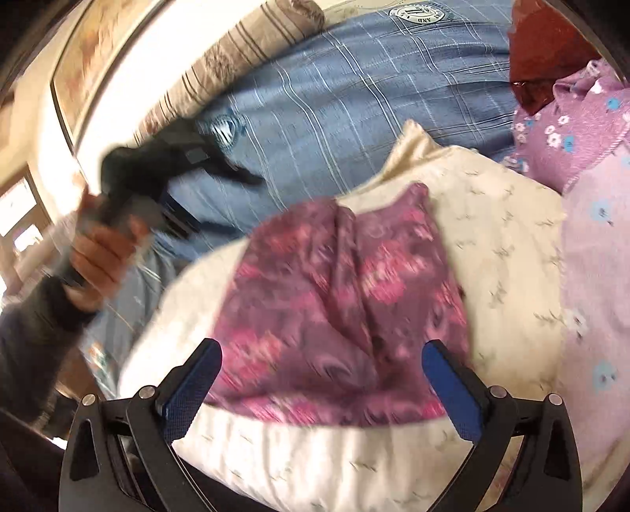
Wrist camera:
In camera coordinates, the spot at pixel (323, 169) has a depth of 50.0 cm.
The camera sees the spot at pixel (156, 123) at a depth of 50.1 cm.
The image puts the spot at pixel (410, 95) at a depth of 36.1 cm.
Measured from the camera, the closer of the spot at pixel (468, 412) and the spot at pixel (239, 140) is the spot at pixel (468, 412).
The camera's distance to the spot at pixel (375, 95) comes out to 38.8 cm.
The estimated depth of the spot at pixel (466, 387) from the camera is 6.6 cm.
The spot at pixel (468, 412) and the spot at pixel (156, 123) sit about 83.5 cm from each other.
